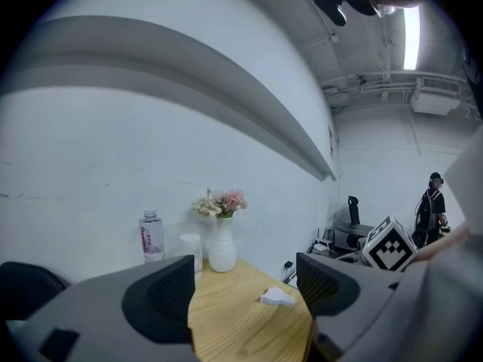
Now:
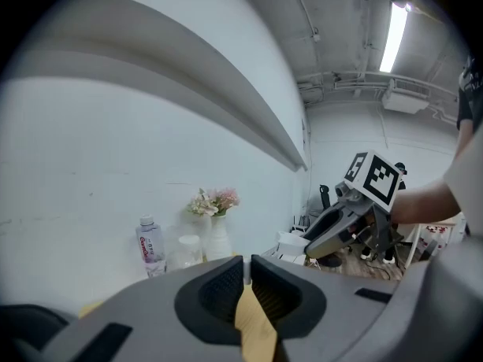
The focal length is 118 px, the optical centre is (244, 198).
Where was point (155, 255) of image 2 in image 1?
[152, 246]
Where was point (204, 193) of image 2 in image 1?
[210, 194]
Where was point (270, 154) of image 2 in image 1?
[292, 160]
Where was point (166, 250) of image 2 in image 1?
[166, 244]
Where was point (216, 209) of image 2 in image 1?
[219, 210]
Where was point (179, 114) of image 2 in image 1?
[193, 118]
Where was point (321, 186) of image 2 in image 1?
[350, 198]
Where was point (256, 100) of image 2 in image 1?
[272, 102]
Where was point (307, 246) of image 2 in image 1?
moved
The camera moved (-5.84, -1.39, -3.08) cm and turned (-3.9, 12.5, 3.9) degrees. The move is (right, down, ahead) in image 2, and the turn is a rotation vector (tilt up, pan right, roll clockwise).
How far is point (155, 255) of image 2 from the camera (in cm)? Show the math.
In image 1: (152, 246)
Lens distortion: too large to triangulate
Depth by eye ≈ 23.0 cm
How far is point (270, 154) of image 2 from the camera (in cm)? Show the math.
In image 1: (292, 160)
Lens distortion: small
Without the rotation = (292, 160) rotated by (3.9, -12.5, -3.9) degrees = (262, 151)
Parallax in x = 262 - 270 = -8 px, too small to triangulate
Depth by eye ≈ 100.9 cm
